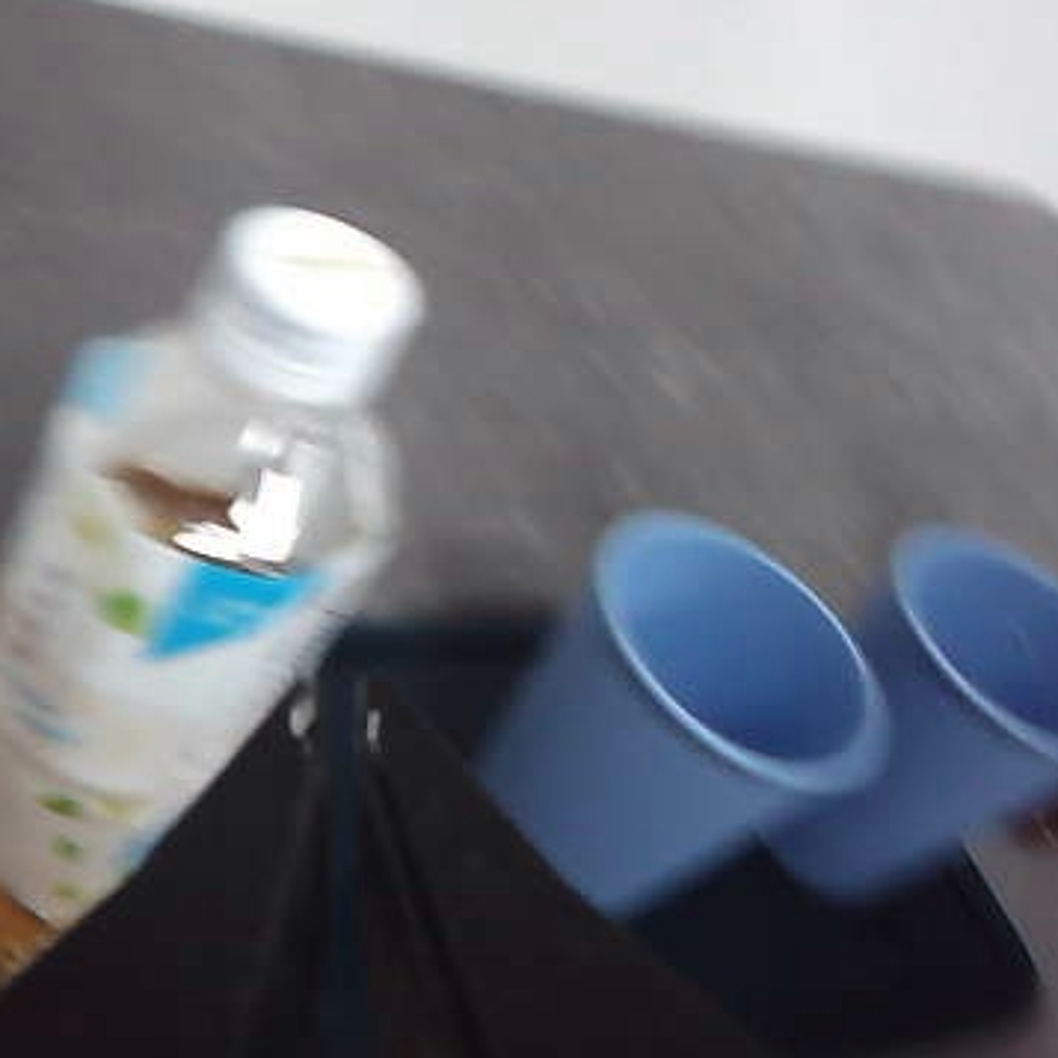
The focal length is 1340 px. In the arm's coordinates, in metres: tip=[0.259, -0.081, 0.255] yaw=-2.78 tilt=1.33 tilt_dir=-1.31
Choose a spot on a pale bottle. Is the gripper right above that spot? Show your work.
Pale bottle: at (149, 609)
Spot straight below the gripper: below the image
Error right in the image ≈ -0.009 m
Error up in the image ≈ 0.081 m
Image right, in the arm's axes = (cos(yaw), sin(yaw)) = (cos(-2.78), sin(-2.78)) = (-0.935, -0.354)
Image up, in the arm's axes = (-sin(yaw), cos(yaw)) = (0.354, -0.935)
Move = error right * image right + error up * image up = -0.009 * (-0.935, -0.354) + 0.081 * (0.354, -0.935) = (0.037, -0.073) m
Goal = tip + move = (0.259, -0.081) + (0.037, -0.073) = (0.296, -0.154) m
Distance to move = sqrt(0.037^2 + (-0.073)^2) = 0.082 m
Lined up (within 0.02 m)? 0.082 >= 0.02, so no
